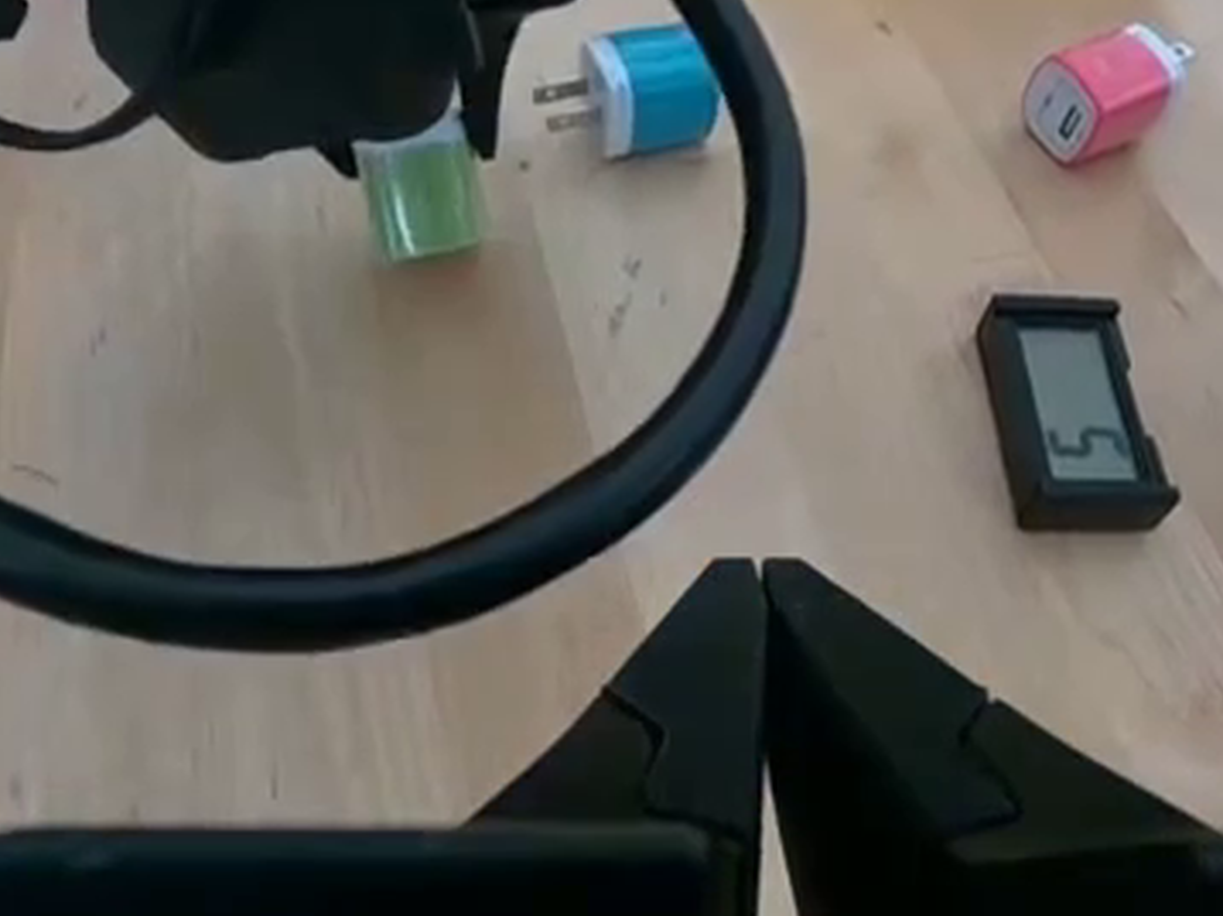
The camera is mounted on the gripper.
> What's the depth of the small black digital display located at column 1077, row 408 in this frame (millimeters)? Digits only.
275
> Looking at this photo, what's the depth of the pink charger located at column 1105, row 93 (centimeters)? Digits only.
32
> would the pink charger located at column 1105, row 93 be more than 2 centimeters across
yes
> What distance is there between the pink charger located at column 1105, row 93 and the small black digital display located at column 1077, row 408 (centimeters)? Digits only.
11
